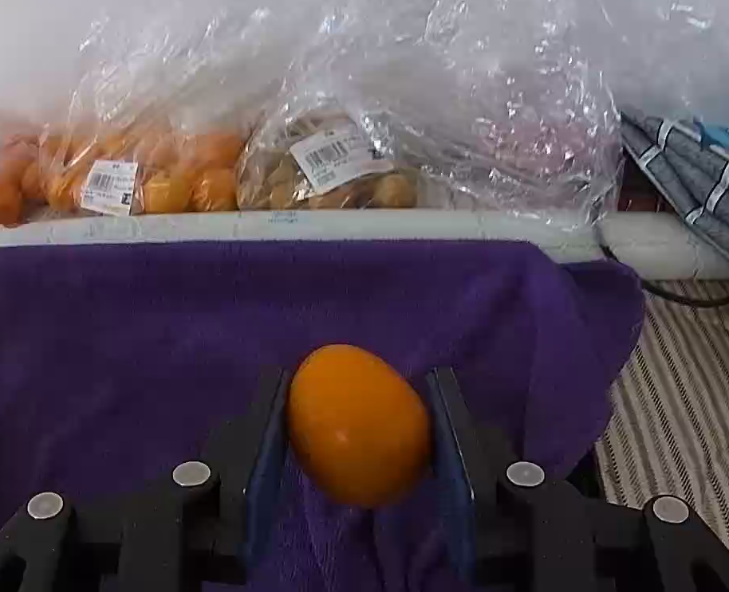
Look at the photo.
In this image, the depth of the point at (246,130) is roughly 31 cm.
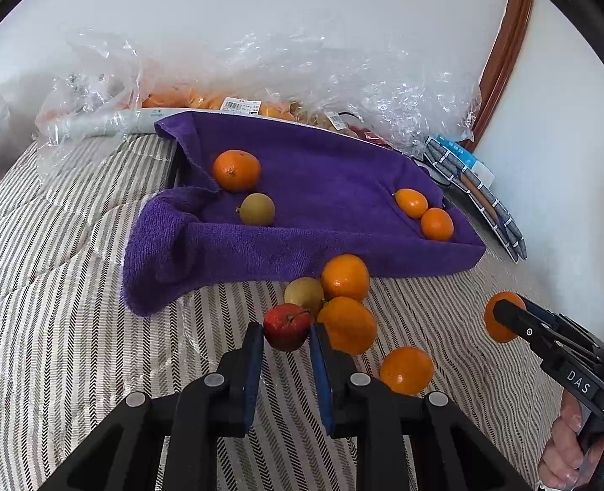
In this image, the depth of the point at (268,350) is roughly 13 cm.
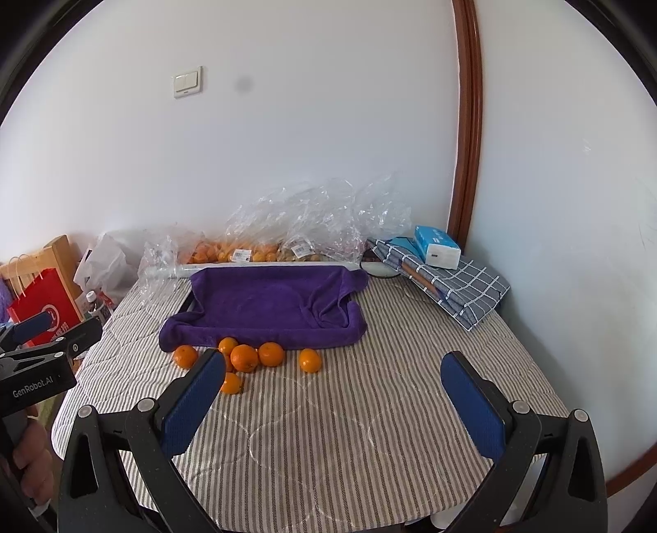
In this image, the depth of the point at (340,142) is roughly 60 cm.
